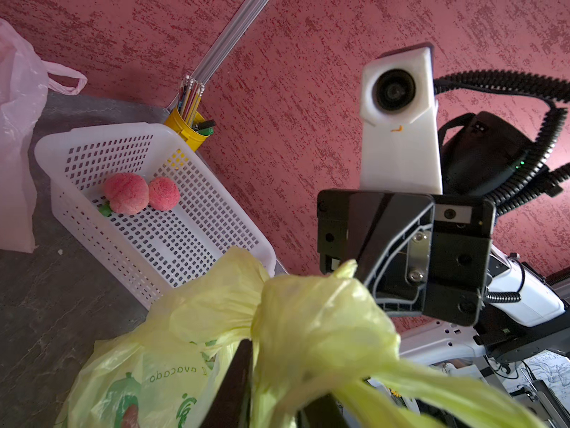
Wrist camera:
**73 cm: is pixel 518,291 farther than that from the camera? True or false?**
false

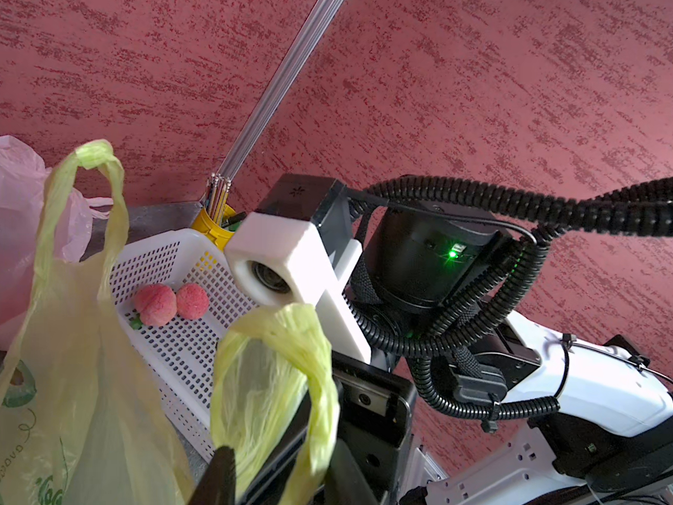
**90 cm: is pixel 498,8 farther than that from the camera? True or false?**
false

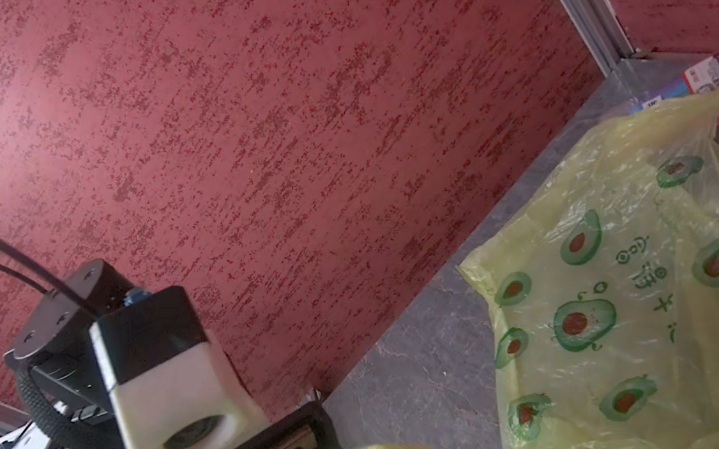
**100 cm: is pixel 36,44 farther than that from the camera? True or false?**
false

